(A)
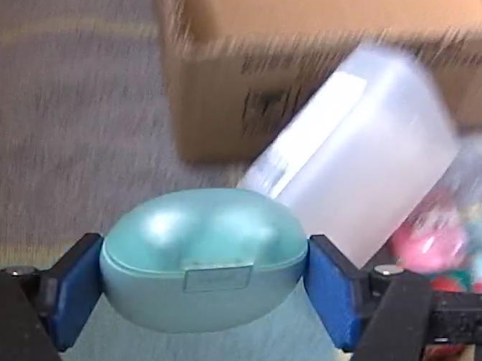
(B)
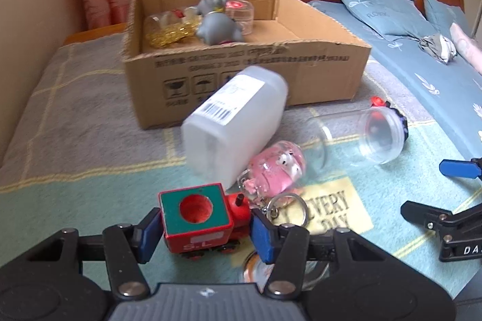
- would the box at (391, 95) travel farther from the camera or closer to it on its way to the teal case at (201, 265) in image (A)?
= closer
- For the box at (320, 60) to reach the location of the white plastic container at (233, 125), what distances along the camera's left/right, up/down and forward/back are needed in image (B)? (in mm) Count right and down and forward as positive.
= -92, 71, -50
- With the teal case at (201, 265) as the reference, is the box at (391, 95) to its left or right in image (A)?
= right
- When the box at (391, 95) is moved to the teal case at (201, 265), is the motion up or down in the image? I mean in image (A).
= down
